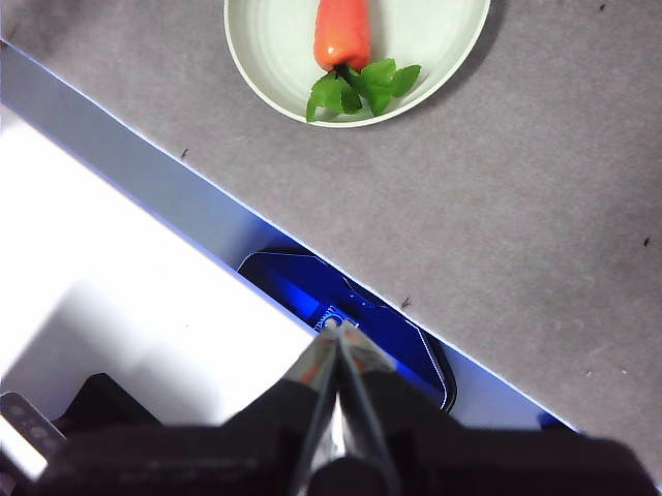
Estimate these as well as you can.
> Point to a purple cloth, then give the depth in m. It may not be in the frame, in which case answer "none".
none
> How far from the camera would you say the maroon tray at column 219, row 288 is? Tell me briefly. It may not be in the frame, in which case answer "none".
none
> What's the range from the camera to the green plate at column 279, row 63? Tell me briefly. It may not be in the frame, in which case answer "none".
Close to 0.374 m.
